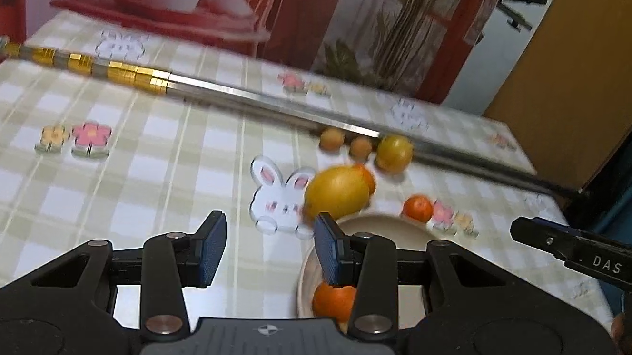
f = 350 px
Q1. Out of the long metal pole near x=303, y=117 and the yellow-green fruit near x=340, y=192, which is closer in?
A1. The yellow-green fruit

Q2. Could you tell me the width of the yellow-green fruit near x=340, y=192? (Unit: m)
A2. 0.061 metres

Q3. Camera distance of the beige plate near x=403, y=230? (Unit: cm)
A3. 31.7 centimetres

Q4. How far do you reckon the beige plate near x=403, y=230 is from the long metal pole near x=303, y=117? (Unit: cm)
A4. 17.6 centimetres

